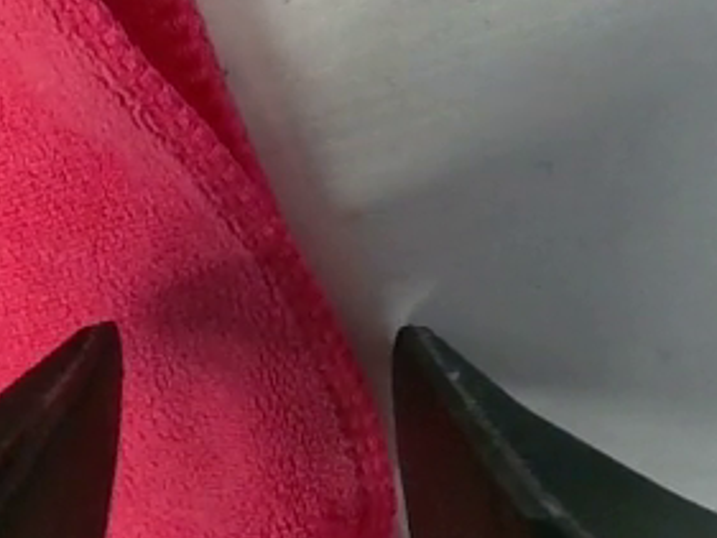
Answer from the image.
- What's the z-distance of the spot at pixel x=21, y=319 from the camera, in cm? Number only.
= 16.0
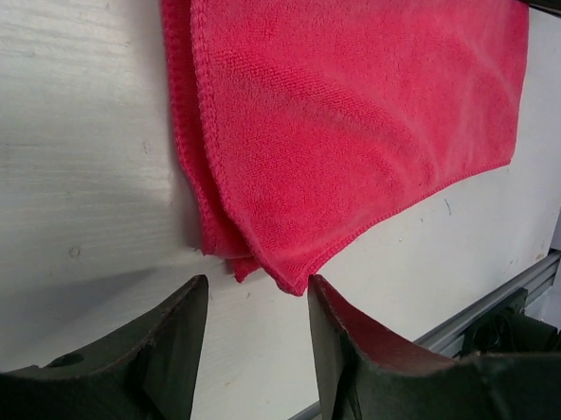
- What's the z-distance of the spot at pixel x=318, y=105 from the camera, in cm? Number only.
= 17.8
